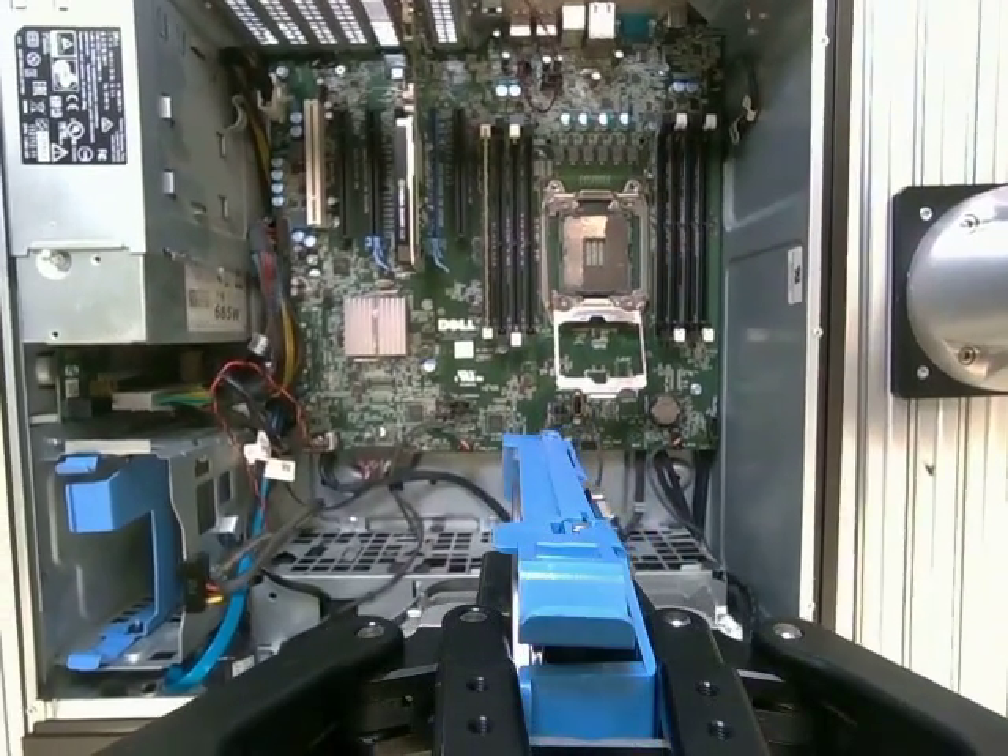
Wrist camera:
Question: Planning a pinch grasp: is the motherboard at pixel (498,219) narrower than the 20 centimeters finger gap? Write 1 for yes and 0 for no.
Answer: 0

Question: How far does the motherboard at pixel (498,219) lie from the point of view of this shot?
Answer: 45.2 centimeters.

